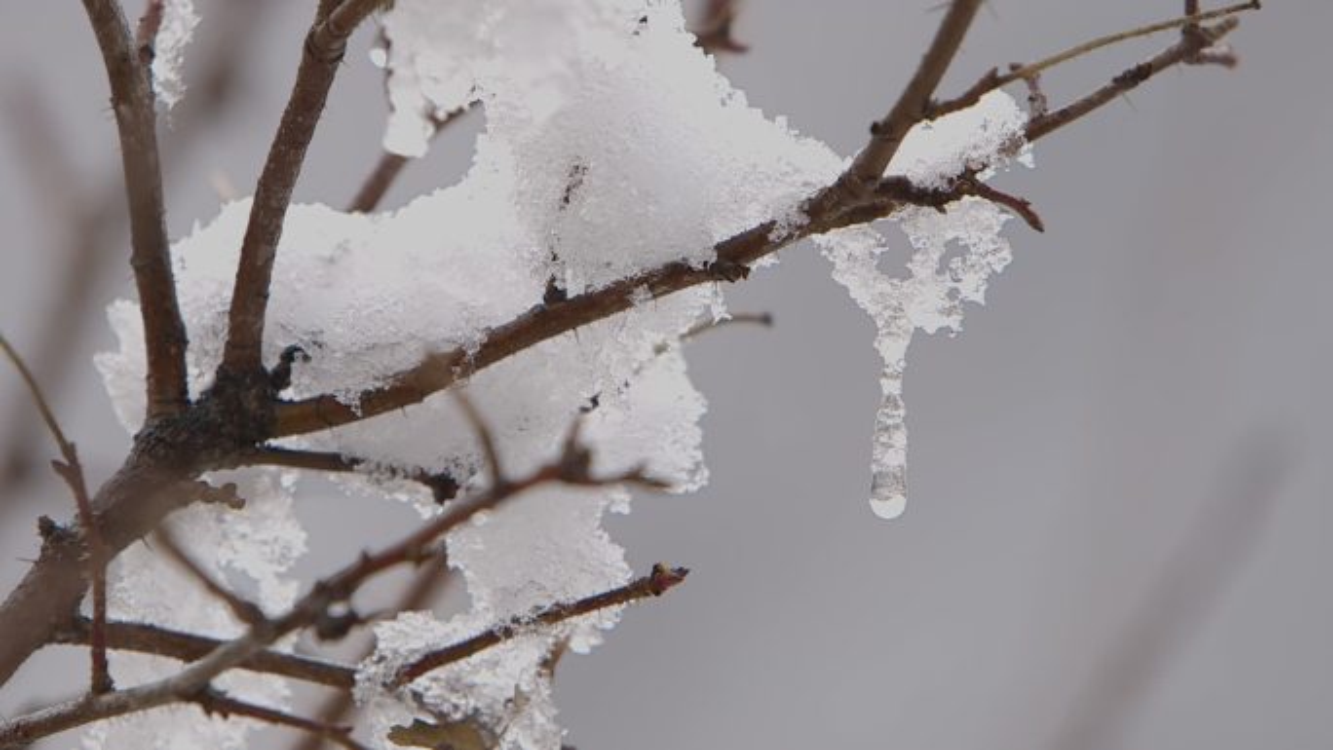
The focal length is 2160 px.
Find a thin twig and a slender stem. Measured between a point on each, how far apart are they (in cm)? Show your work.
Thin twig: at (679, 275), depth ≈ 32.2 cm
Slender stem: at (205, 645), depth ≈ 34.2 cm
Gap across the image ≈ 9.5 cm
Depth gap = 34.2 - 32.2 = 2.0 cm
Straight-line distance = sqrt(gap across the image^2 + depth gap^2) = sqrt(9.5^2 + 2.0^2) = 9.7 cm
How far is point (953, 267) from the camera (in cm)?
34.0
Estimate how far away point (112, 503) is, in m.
0.325
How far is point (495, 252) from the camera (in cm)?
34.9
